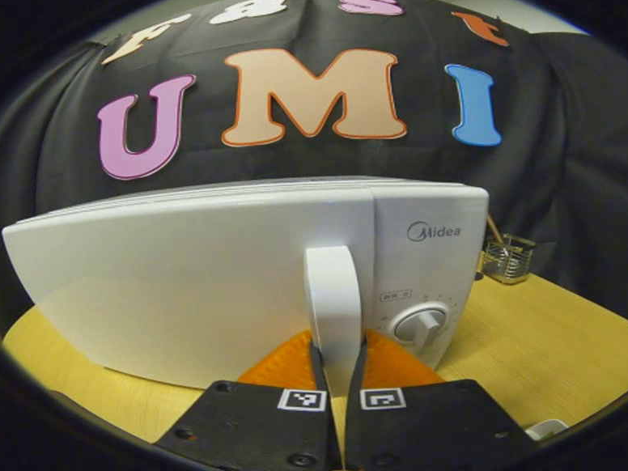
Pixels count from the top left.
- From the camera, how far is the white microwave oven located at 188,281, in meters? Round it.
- Somewhere near 0.13 m.
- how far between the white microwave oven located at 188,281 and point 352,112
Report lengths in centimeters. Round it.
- Straight line: 47 cm.
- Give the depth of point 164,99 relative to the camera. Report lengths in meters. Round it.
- Approximately 0.41 m.
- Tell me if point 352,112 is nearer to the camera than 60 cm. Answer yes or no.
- Yes.
